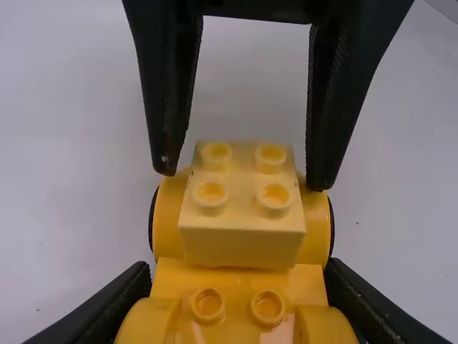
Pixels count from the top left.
### pointing at the yellow block at pixel (240,218): required horizontal and vertical move
A) 0.1 cm to the right and 2.9 cm up B) 0.1 cm to the right and 2.9 cm down
A

### In this picture, how far from the camera is the yellow block at pixel (240,218)?
A) 7.5 cm B) 17.0 cm C) 11.3 cm D) 25.6 cm
A

